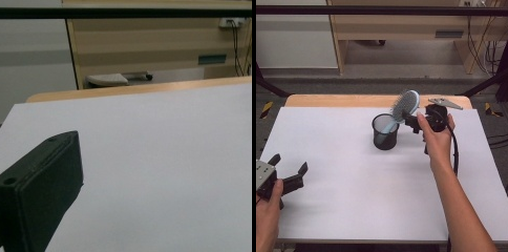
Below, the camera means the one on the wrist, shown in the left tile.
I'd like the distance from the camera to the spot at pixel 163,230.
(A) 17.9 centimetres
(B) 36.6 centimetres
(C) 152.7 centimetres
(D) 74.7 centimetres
(A) 17.9 centimetres
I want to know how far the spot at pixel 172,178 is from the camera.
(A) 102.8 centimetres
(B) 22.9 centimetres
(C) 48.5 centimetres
(B) 22.9 centimetres
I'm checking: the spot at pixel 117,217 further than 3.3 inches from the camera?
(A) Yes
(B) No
(A) Yes
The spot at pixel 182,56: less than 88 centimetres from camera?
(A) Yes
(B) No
(B) No
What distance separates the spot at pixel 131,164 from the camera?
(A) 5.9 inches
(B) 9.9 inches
(B) 9.9 inches
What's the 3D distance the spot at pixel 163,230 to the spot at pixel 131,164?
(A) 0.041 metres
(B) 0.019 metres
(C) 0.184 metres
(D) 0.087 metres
(D) 0.087 metres
